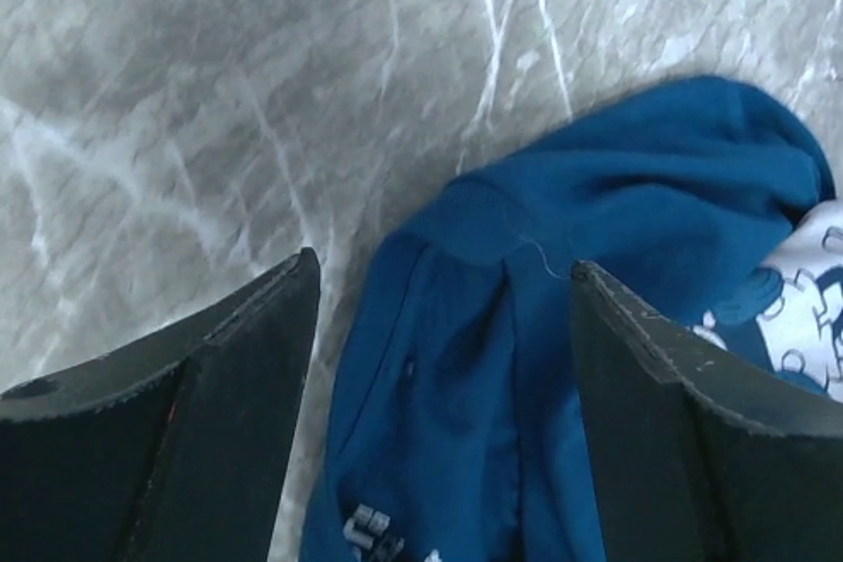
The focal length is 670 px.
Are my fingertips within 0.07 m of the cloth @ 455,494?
no
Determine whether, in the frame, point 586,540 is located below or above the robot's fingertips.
below
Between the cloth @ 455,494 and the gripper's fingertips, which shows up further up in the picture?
the gripper's fingertips
